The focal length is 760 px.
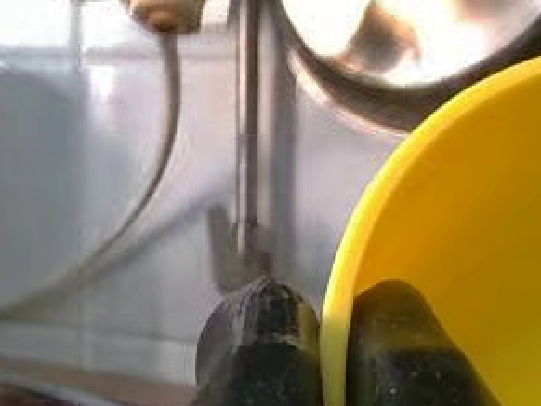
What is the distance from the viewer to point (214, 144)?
61.7 centimetres

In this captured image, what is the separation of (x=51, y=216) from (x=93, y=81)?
0.125 m

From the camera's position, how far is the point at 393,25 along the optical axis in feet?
1.651

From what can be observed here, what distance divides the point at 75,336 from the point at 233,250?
21.2 cm

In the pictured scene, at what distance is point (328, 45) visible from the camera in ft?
1.724

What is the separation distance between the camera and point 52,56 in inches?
25.93

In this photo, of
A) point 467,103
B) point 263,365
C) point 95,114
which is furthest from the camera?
point 95,114

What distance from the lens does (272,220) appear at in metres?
0.608

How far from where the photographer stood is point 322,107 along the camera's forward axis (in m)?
0.591

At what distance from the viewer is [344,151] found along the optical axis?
0.588m

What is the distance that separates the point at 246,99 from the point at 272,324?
508 mm

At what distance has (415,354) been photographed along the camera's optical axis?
2.88 inches

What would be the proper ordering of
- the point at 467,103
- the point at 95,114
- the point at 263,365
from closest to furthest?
the point at 263,365
the point at 467,103
the point at 95,114

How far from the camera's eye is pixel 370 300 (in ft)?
0.286

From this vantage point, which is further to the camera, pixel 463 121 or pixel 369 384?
pixel 463 121

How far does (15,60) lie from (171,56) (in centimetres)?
24.1

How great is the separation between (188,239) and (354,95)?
0.189 m

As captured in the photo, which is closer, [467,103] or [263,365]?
[263,365]

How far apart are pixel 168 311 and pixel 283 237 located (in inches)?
4.86

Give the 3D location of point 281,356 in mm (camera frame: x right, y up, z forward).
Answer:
(1, -15, 72)

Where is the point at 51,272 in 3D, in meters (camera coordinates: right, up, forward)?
(-0.198, -0.063, 0.668)

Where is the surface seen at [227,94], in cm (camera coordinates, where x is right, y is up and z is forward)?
(-3.5, 8.6, 61.2)
